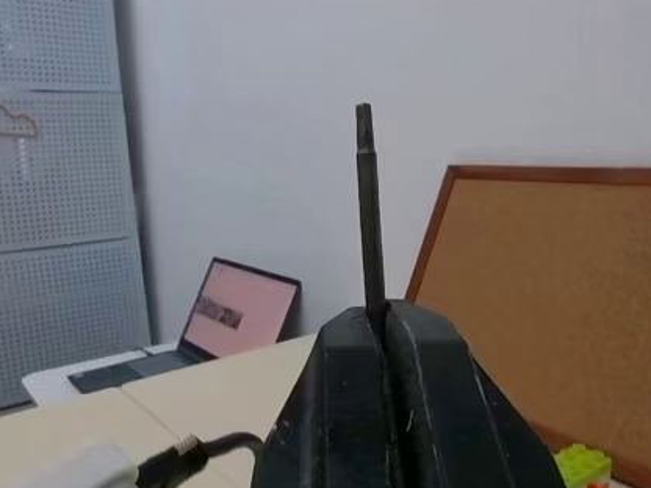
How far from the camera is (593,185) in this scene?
2.085 feet

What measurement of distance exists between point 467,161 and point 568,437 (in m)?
0.35

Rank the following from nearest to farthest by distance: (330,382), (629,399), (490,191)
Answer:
1. (330,382)
2. (629,399)
3. (490,191)

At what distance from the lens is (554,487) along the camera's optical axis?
0.205 feet

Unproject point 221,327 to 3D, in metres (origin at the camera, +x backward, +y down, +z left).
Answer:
(-1.204, 0.165, 0.204)

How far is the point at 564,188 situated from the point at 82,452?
1.999 ft

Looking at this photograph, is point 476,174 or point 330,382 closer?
point 330,382

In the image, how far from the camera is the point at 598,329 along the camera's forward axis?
1.934 ft

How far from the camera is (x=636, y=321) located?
22.27 inches

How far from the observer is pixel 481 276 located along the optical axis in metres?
0.71

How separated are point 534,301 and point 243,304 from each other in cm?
64.8

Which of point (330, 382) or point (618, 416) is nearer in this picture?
point (330, 382)

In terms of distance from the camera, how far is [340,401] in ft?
0.23

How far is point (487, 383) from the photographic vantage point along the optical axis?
0.238 ft

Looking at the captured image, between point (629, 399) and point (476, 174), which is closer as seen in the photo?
point (629, 399)

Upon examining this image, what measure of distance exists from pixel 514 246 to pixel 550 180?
0.263 feet

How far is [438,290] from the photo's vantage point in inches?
29.40

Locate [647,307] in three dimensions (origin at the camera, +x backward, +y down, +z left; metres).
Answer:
(-0.562, 0.058, -0.293)

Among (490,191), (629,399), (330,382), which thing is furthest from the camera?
(490,191)

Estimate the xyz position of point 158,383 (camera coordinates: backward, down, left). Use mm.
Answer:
(-783, 180, 214)

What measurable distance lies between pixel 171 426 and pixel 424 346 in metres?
0.65

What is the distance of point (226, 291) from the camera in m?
1.23

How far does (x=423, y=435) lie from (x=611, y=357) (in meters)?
0.57
